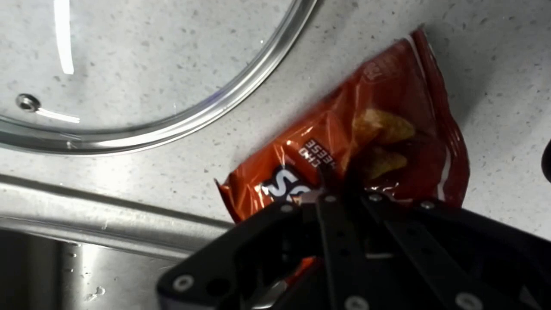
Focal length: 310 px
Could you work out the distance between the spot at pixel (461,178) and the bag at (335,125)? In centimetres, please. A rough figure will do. 7 cm
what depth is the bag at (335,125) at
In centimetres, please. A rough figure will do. 15 cm
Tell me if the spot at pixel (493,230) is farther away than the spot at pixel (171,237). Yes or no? no
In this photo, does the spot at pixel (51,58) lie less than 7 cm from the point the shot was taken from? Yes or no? no
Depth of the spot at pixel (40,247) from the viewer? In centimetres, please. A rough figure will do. 35 cm
